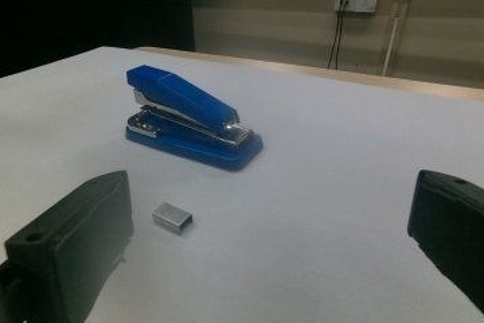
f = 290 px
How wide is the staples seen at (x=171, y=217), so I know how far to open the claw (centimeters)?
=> around 1.4 cm
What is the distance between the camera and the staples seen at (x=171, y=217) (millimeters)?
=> around 189 mm
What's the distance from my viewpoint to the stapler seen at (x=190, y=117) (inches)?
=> around 9.7 in
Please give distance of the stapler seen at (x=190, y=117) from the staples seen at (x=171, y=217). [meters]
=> around 0.093 m
